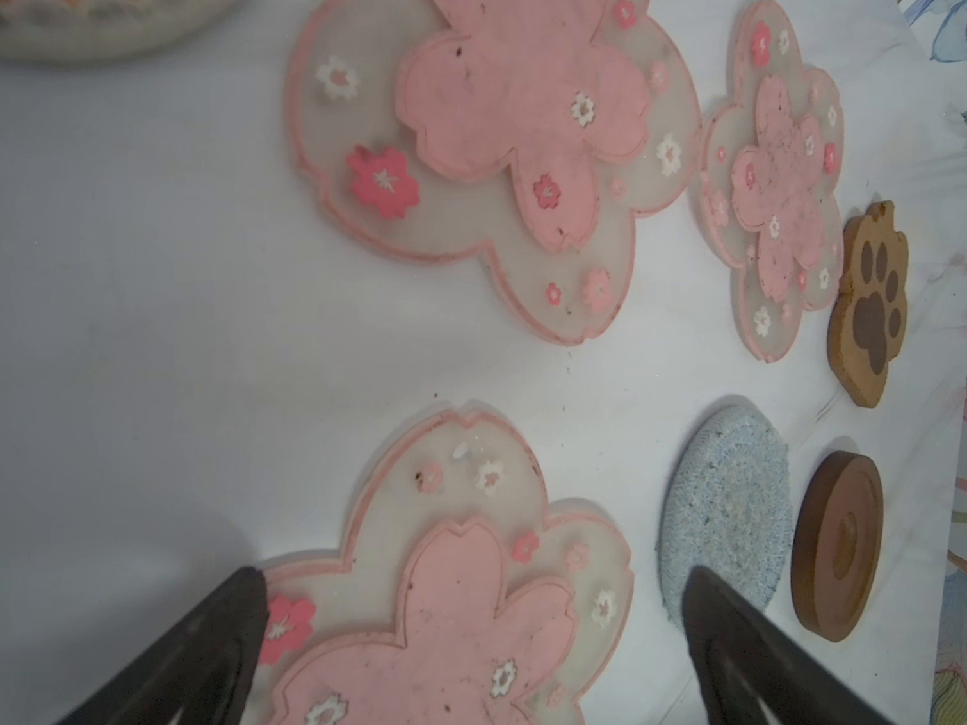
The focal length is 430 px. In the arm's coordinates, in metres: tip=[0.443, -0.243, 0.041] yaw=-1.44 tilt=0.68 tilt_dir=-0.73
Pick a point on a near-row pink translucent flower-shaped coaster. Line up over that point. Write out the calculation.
Near-row pink translucent flower-shaped coaster: at (451, 614)
Where the gripper would land: (411, 540)
Error right in the picture ≈ 0.013 m
Error up in the picture ≈ -0.025 m
Picture right, in the arm's axes = (cos(yaw), sin(yaw)) = (cos(-1.44), sin(-1.44)) = (0.130, -0.991)
Picture up, in the arm's axes = (-sin(yaw), cos(yaw)) = (0.991, 0.130)
Move = error right × picture right + error up × picture up = 0.013 × (0.130, -0.991) + (-0.025) × (0.991, 0.130) = (-0.023, -0.016) m
Goal = tip + move = (0.443, -0.243) + (-0.023, -0.016) = (0.420, -0.259) m
Distance to move = √((-0.023)² + (-0.016)²) = 0.028 m
Lined up already (within 0.02 m)? 0.028 ≥ 0.02, so no
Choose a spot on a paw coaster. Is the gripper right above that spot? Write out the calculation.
Paw coaster: at (870, 309)
Where the gripper would land: (411, 540)
Error right in the picture ≈ 0.317 m
Error up in the picture ≈ 0.067 m
Picture right, in the arm's axes = (cos(yaw), sin(yaw)) = (cos(-1.44), sin(-1.44)) = (0.130, -0.991)
Picture up, in the arm's axes = (-sin(yaw), cos(yaw)) = (0.991, 0.130)
Move = error right × picture right + error up × picture up = 0.317 × (0.130, -0.991) + 0.067 × (0.991, 0.130) = (0.108, -0.305) m
Goal = tip + move = (0.443, -0.243) + (0.108, -0.305) = (0.551, -0.548) m
Distance to move = √(0.108² + (-0.305)²) = 0.324 m
Lined up (within 0.02 m)? 0.324 ≥ 0.02, so no
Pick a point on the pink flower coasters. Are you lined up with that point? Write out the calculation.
Pink flower coasters: at (499, 142)
Where the gripper would land: (411, 540)
Error right in the picture ≈ 0.026 m
Error up in the picture ≈ 0.106 m
Picture right, in the arm's axes = (cos(yaw), sin(yaw)) = (cos(-1.44), sin(-1.44)) = (0.130, -0.991)
Picture up, in the arm's axes = (-sin(yaw), cos(yaw)) = (0.991, 0.130)
Move = error right × picture right + error up × picture up = 0.026 × (0.130, -0.991) + 0.106 × (0.991, 0.130) = (0.108, -0.012) m
Goal = tip + move = (0.443, -0.243) + (0.108, -0.012) = (0.551, -0.255) m
Distance to move = √(0.108² + (-0.012)²) = 0.109 m
Lined up (within 0.02 m)? 0.109 ≥ 0.02, so no
